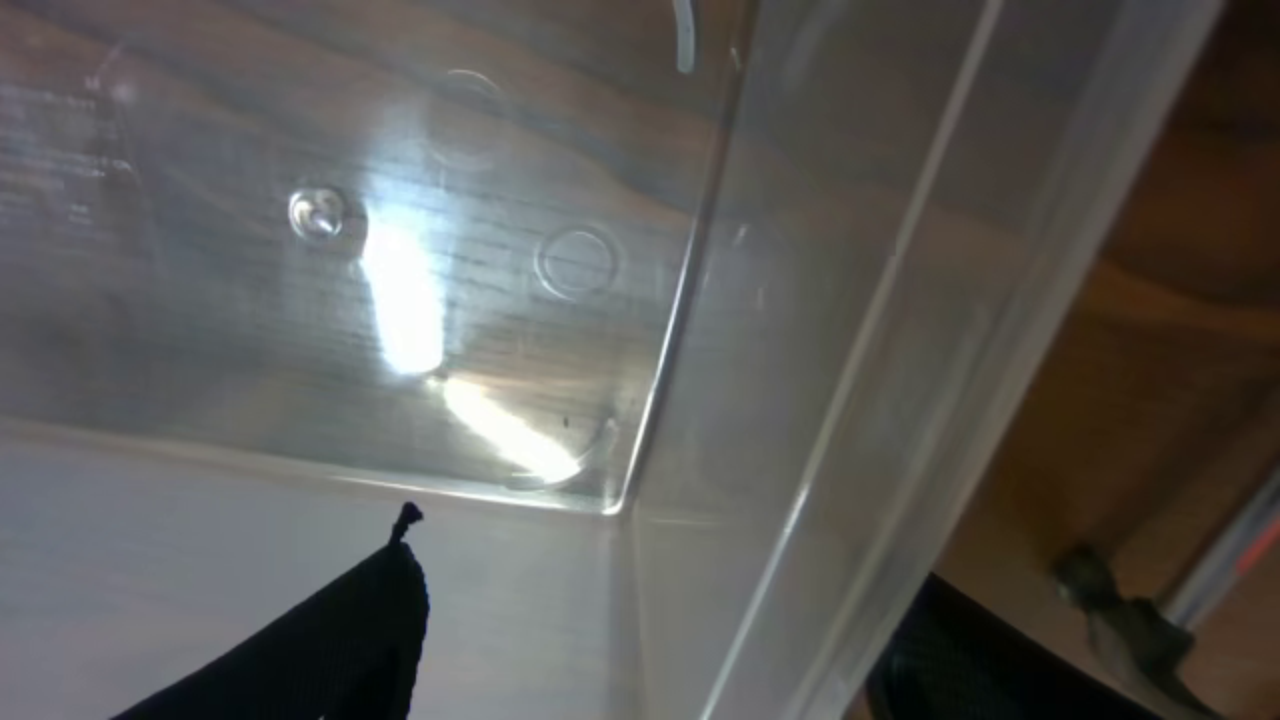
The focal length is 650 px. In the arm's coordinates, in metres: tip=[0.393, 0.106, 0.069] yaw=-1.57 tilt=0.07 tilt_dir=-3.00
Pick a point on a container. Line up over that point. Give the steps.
Container: at (593, 271)
Where the gripper would land: (632, 341)
Error right in the image ~ -0.010 m
Error up in the image ~ 0.020 m
Image right, in the arm's axes = (cos(yaw), sin(yaw)) = (cos(-1.57), sin(-1.57)) = (0.001, -1.000)
Image up, in the arm's axes = (-sin(yaw), cos(yaw)) = (1.000, 0.001)
Move = error right * image right + error up * image up = -0.010 * (0.001, -1.000) + 0.020 * (1.000, 0.001) = (0.020, 0.010) m
Goal = tip + move = (0.393, 0.106) + (0.020, 0.010) = (0.413, 0.116) m
Length of the move = sqrt(0.020**2 + 0.010**2) = 0.022 m
Already lined up (within 0.02 m)? 0.022 >= 0.02, so no
